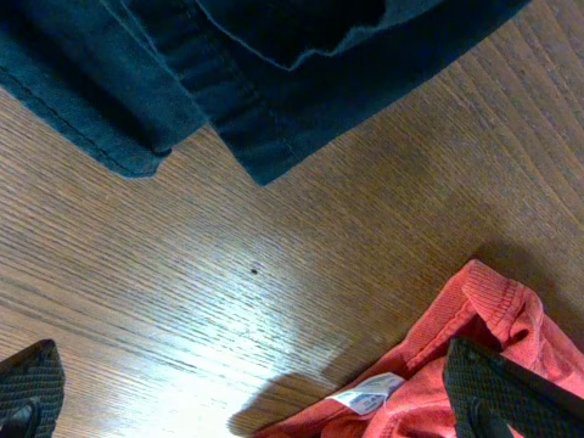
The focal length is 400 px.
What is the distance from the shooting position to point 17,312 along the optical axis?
0.481 feet

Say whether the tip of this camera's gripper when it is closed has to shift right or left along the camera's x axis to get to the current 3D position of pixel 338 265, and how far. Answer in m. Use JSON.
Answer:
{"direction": "right", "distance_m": 0.029}

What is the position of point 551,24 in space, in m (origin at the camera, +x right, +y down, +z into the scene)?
(0.085, -0.064, 0.137)

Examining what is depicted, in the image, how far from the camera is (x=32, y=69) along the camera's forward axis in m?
0.077

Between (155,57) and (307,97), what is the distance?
0.110 feet

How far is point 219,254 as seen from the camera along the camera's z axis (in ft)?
0.505

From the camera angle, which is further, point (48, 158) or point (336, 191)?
point (336, 191)

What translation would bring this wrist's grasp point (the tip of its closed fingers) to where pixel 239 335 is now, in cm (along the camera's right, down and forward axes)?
(-1.5, 1.9, 8.4)

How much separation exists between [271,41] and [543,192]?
0.473 ft

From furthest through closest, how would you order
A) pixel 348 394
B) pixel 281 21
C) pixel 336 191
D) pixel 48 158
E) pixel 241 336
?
pixel 348 394
pixel 241 336
pixel 336 191
pixel 48 158
pixel 281 21

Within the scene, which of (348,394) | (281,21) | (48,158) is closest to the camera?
(281,21)

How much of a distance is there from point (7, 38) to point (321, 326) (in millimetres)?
159

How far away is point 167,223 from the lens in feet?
0.467

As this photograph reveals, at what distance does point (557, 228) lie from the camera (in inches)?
7.34

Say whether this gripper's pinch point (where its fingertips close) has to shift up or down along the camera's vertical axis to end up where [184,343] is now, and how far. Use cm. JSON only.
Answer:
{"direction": "down", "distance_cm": 2.2}

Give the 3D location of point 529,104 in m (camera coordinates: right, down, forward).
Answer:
(0.086, -0.042, 0.150)

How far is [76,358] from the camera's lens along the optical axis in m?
0.165

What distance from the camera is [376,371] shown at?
21.0cm

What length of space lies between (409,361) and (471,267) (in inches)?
2.43

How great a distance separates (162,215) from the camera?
140mm

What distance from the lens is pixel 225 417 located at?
8.16 inches

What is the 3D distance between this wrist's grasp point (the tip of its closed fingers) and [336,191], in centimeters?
7.6

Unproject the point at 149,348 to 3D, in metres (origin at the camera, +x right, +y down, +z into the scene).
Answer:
(-0.064, 0.058, 0.171)

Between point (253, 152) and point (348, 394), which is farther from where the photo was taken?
point (348, 394)

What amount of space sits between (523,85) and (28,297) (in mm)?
200

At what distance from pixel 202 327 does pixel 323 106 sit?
12.1 centimetres

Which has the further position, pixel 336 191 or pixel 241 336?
pixel 241 336
